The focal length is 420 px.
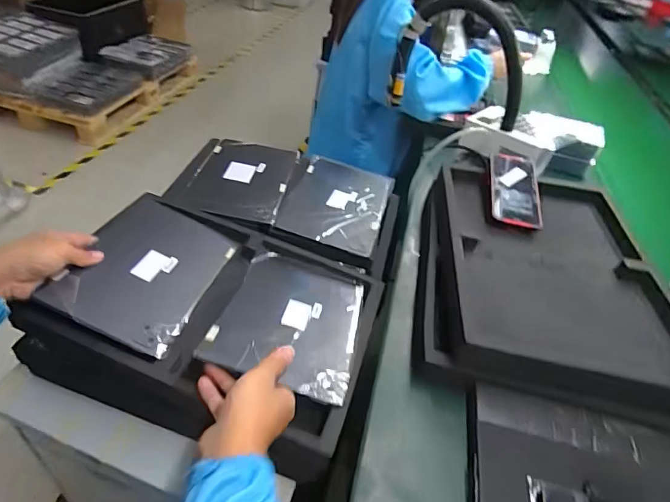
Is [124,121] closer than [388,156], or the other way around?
[388,156]

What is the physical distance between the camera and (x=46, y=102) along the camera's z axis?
1.726m

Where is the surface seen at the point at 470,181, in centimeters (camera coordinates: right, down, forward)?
(23.1, -12.0, 75.4)

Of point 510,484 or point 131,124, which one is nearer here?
point 510,484

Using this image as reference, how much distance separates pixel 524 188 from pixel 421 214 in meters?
0.176

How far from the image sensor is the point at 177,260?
57.5cm

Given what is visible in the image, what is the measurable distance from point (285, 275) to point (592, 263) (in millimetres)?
452

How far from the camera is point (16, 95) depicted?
1.700 m

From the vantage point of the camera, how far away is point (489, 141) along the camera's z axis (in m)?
0.886

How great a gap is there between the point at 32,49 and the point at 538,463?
2.251 meters

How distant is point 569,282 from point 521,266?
64 millimetres

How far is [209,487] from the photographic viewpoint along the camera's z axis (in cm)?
30.8

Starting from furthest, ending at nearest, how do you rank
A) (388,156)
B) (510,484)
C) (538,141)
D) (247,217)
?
(388,156) > (538,141) > (247,217) > (510,484)

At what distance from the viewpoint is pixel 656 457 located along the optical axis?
477 millimetres

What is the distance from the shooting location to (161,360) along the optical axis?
46.5 cm

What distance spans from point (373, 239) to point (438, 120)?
45.0 cm

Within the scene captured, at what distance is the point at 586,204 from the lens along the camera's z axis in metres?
0.777

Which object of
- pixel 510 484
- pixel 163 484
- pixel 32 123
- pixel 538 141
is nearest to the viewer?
pixel 510 484

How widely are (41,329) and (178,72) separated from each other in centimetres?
227.8

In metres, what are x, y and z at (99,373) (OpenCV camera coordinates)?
(-0.292, 0.152, 0.491)

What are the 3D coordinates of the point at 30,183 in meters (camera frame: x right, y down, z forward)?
(-1.284, -0.285, 1.647)

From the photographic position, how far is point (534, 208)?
0.709 meters

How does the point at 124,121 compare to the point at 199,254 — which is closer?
the point at 199,254
